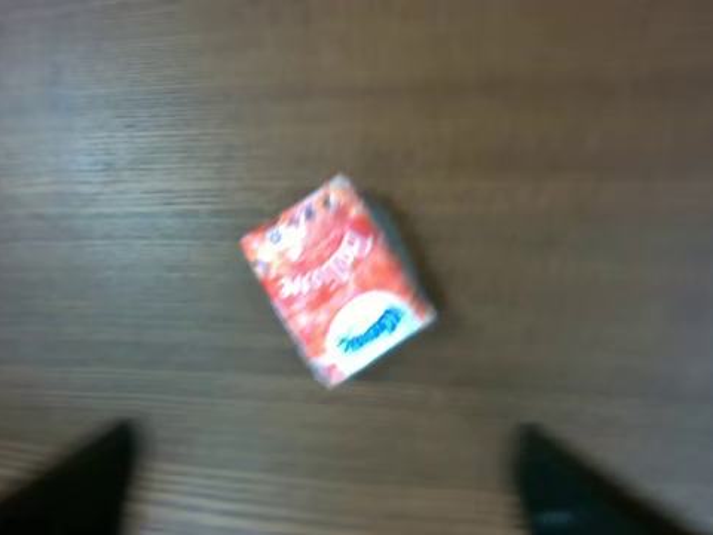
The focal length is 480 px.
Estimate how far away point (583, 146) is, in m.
0.215
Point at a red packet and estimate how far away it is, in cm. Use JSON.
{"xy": [348, 299], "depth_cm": 19.7}
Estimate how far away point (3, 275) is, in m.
0.258
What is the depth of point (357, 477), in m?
0.227
